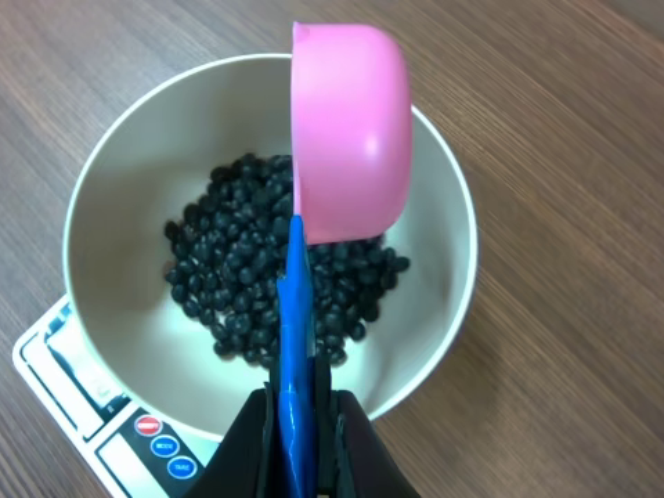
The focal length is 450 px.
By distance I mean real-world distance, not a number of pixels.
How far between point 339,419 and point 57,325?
0.23 meters

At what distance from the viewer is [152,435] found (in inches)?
9.17

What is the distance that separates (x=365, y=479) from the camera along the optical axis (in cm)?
6.0

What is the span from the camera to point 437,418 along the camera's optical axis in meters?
0.26

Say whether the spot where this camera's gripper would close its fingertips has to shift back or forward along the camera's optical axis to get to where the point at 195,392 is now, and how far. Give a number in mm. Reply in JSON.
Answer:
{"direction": "forward", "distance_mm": 95}

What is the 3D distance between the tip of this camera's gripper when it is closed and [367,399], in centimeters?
9.4

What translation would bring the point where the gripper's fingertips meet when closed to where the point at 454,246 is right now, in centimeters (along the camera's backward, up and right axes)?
(-10.1, 3.6, 5.8)

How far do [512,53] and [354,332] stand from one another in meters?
0.25

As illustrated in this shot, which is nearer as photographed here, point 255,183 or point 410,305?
point 410,305

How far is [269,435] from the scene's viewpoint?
0.236 feet

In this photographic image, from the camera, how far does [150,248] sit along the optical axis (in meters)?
0.23

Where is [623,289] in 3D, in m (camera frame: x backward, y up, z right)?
(-0.289, -0.026, 0.182)

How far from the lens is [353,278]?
23.5 cm

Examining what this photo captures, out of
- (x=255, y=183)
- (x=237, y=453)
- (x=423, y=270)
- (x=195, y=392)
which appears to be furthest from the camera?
(x=255, y=183)

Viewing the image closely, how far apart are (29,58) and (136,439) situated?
285mm

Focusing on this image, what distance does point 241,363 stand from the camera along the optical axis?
8.88 inches

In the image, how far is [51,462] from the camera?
0.24 meters

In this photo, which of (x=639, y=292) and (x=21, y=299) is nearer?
(x=21, y=299)

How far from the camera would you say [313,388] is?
0.280 ft

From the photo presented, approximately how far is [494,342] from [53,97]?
343 millimetres

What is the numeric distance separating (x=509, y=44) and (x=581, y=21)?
61 millimetres

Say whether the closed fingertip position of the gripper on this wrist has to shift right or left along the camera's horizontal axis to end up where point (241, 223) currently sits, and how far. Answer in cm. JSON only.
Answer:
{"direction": "left", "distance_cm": 4.2}

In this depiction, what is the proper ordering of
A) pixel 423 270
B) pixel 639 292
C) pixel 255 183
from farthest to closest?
pixel 639 292 → pixel 255 183 → pixel 423 270

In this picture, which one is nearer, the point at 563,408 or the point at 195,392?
the point at 195,392

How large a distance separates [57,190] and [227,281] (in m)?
0.15

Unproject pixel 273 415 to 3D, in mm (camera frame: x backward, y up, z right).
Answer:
(-81, -30, -11)

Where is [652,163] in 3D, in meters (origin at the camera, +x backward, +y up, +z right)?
(-0.316, 0.058, 0.218)
